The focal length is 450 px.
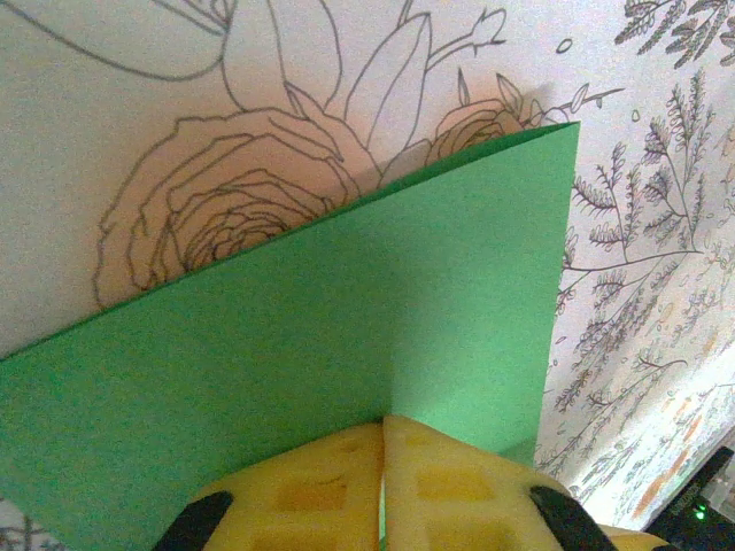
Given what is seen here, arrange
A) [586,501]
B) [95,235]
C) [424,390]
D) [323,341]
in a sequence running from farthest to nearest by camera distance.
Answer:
[586,501]
[424,390]
[323,341]
[95,235]

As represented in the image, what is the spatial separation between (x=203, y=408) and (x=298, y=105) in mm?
43

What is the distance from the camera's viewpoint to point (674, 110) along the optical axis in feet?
0.373

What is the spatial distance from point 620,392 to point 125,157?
19.2 centimetres

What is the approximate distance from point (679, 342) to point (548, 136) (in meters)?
0.173

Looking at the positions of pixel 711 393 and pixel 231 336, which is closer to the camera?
pixel 231 336

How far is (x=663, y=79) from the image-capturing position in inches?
4.12

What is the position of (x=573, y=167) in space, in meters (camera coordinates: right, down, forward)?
(0.040, -0.022, 0.088)

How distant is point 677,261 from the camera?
6.23 inches

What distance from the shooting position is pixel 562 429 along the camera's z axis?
6.15 inches

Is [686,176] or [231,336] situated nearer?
[231,336]

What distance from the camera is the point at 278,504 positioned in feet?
0.205

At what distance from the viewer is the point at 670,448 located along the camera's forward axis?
0.287m

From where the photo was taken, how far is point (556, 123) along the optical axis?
0.087 metres

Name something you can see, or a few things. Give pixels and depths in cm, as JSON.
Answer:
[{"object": "green sheet", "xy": [346, 323], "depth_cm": 7.1}]

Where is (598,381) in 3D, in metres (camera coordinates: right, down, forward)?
(0.081, 0.038, 0.159)

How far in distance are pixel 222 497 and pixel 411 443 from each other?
32mm

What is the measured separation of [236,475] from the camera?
6.8 cm
